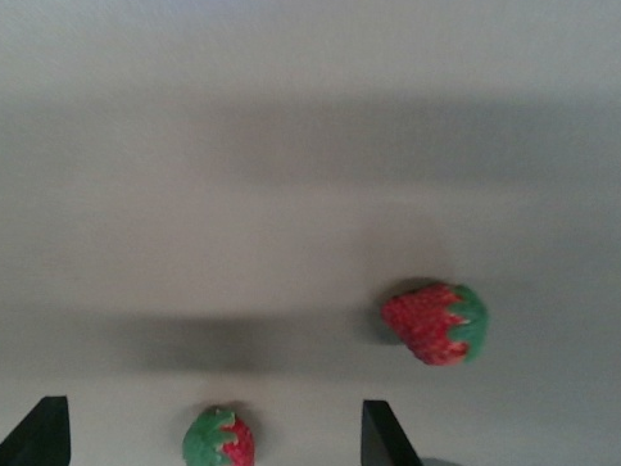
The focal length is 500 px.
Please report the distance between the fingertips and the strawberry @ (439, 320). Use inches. 3.3
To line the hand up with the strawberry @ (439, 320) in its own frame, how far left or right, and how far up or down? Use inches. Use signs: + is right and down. (3.1, -1.0)
